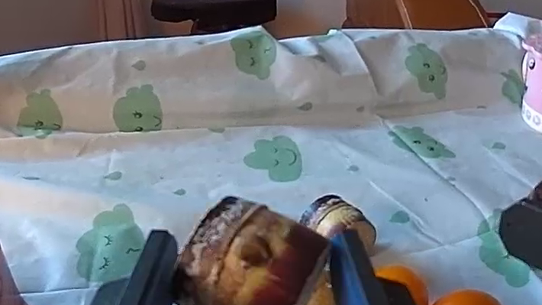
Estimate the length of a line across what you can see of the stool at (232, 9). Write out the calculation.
Actual size ≈ 58.4 cm
Edges: (150, 9), (277, 9)
Size in the image = 277 - 150 = 127 px
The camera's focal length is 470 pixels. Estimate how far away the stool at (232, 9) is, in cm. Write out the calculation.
Depth = focal length × actual size / size in the image = 470 × 58.4 / 127 = 216.1 cm
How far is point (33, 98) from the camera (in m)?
0.390
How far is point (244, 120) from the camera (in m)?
0.408
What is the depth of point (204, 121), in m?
0.405
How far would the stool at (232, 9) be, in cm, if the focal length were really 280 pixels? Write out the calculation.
Depth = focal length × actual size / size in the image = 280 × 58.4 / 127 = 128.8 cm
